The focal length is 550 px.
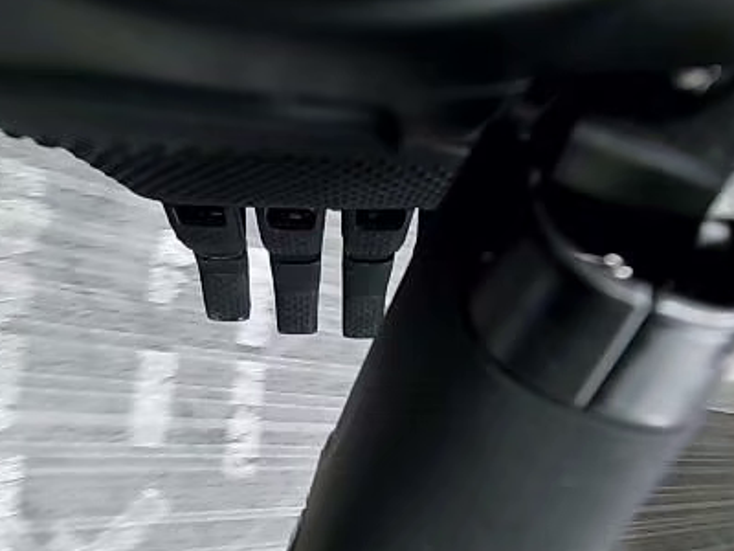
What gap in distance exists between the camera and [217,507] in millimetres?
623

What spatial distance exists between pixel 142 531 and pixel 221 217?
57.5 centimetres

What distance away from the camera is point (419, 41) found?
0.046 meters

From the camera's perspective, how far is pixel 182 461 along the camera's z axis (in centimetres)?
60.8

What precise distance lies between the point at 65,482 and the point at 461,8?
0.628m

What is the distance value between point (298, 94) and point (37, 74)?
0.022 metres

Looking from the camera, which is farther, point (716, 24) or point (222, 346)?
point (222, 346)

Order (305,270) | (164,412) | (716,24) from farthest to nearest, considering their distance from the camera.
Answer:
(164,412) → (305,270) → (716,24)

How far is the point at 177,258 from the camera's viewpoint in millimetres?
637

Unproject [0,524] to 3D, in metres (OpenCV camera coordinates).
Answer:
(-0.360, 0.242, 0.489)

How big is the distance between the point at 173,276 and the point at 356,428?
0.614 m

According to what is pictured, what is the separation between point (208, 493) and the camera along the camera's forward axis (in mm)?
619

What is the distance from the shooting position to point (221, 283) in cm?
16.2

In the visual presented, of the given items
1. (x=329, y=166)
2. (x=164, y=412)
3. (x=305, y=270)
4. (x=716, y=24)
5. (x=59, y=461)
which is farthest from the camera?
(x=164, y=412)

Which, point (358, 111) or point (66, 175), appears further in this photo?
point (66, 175)

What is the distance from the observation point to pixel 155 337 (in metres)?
0.611

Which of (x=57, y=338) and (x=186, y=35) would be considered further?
(x=57, y=338)

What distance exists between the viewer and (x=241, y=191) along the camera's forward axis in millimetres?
89

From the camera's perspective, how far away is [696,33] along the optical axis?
0.045 m

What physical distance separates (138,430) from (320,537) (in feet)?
1.959

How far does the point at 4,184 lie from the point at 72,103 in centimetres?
59.5

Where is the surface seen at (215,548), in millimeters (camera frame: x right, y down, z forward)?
(-183, 327, 612)

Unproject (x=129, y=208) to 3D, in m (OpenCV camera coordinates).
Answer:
(-0.262, -0.073, 0.612)
